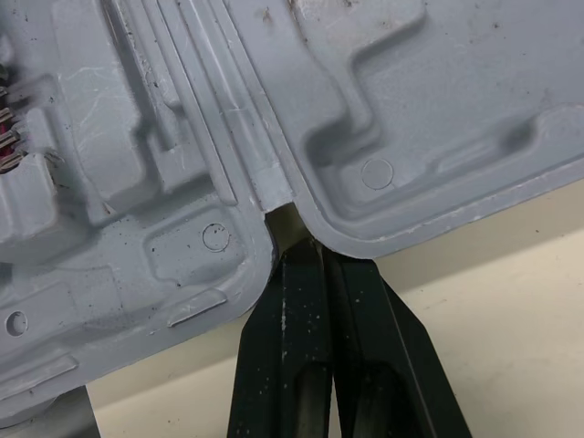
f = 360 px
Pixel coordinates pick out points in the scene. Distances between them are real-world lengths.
Measure point <497, 121> to point <459, 376>, straight line.
6.5 cm
Measure point <570, 312> to point <332, 211>, straight line.
6.6 cm
Measure point <223, 269> to point <57, 115>, straight line.
7.1 cm
Report the depth value at point <332, 211>.
7.9 cm
I'd like the distance from the camera to point <223, 269>.
9.9 cm
Compute the depth of point <459, 376> in camera coordinates.
9.1 cm
whats closer to the camera point <497, 121> or point <57, 115>
point <497, 121>
